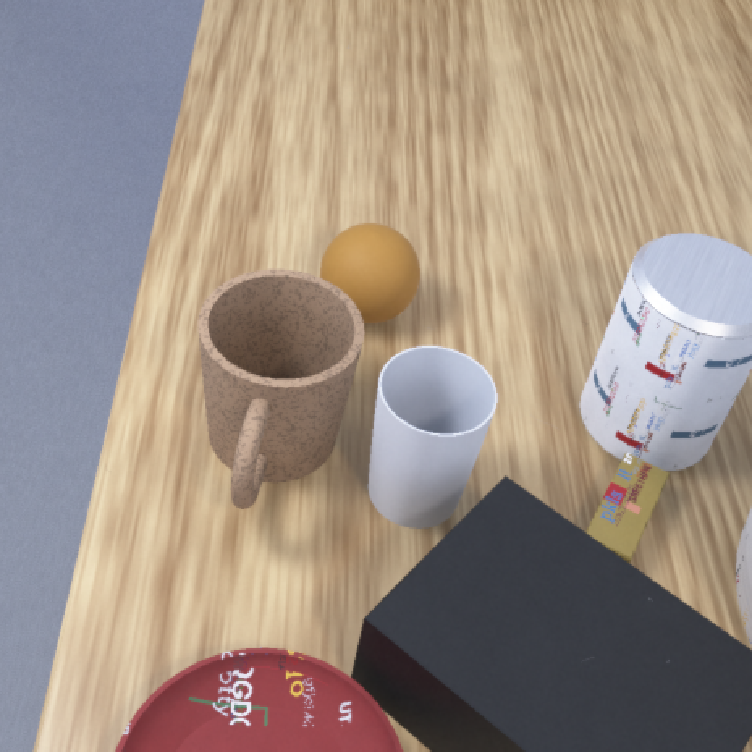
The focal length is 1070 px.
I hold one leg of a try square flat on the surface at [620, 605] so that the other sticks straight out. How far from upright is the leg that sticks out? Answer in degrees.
0 deg.

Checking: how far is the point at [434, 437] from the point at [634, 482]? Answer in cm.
13.2 cm.

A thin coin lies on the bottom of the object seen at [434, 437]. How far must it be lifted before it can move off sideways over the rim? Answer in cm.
7.4 cm.

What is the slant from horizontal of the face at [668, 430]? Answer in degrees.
90 deg.

